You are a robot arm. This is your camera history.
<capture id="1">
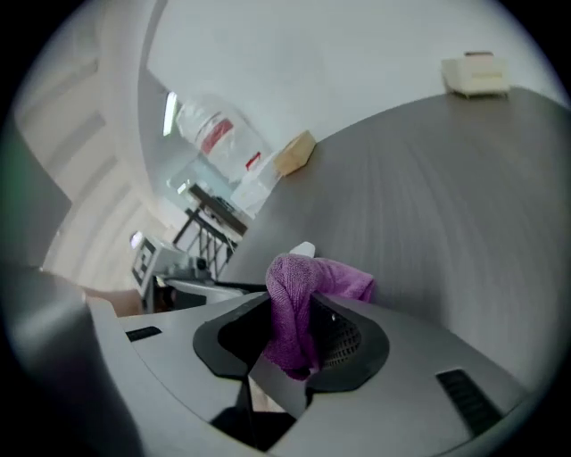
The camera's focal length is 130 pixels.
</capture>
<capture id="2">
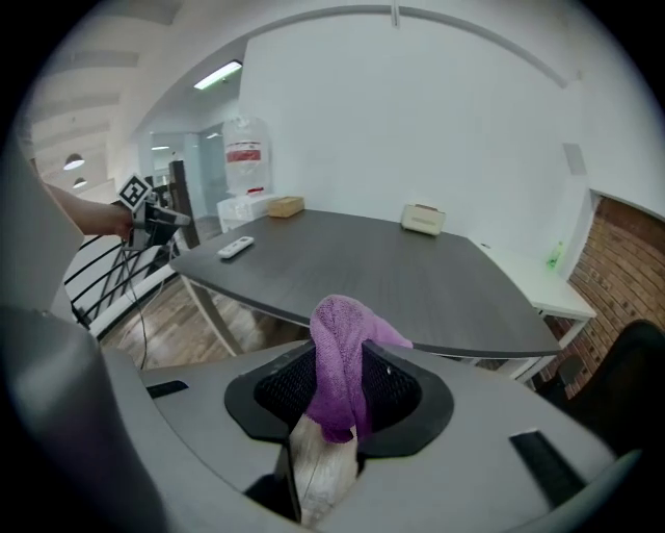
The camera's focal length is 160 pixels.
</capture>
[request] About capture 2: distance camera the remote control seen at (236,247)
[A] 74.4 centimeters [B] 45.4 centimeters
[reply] [B] 45.4 centimeters
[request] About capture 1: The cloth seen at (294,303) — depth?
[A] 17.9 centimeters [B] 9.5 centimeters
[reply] [B] 9.5 centimeters
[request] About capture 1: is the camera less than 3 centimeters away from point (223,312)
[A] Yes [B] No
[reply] [B] No
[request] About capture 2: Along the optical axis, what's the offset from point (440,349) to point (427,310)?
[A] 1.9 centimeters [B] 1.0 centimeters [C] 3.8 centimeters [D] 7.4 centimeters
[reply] [D] 7.4 centimeters
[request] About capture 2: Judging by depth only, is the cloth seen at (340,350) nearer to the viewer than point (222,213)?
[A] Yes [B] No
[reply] [A] Yes
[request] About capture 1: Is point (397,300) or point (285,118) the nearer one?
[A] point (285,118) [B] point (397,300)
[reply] [B] point (397,300)
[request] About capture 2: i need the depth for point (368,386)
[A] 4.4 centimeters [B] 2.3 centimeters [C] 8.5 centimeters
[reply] [C] 8.5 centimeters
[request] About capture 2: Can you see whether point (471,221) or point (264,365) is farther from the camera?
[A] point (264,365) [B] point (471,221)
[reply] [B] point (471,221)
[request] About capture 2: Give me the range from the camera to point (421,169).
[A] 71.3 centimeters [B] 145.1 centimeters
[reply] [A] 71.3 centimeters
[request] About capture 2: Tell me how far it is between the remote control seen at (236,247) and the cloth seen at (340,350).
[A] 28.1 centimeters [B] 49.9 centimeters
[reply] [B] 49.9 centimeters
